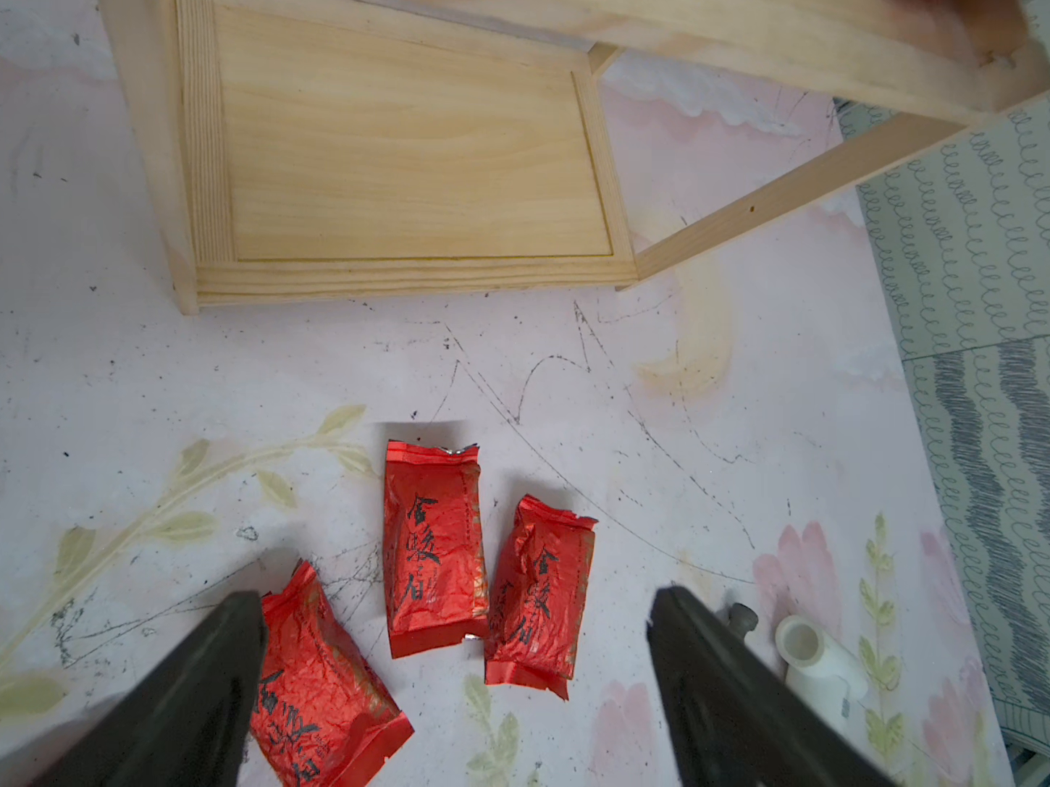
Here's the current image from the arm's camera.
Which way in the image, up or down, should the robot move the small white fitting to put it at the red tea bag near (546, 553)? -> up
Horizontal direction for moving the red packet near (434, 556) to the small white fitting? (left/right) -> right
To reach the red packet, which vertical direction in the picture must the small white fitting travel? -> up
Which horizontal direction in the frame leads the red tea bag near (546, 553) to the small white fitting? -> right
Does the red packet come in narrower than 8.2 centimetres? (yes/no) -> yes
